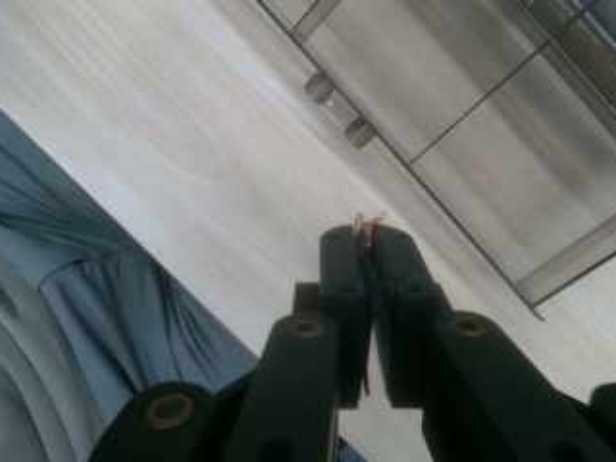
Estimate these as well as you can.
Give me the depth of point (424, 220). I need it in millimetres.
208
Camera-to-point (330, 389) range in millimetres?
57
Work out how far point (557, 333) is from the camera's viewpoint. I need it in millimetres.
203
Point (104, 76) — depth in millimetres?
230
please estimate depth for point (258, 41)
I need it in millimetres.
211
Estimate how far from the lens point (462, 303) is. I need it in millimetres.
210
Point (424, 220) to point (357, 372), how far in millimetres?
140
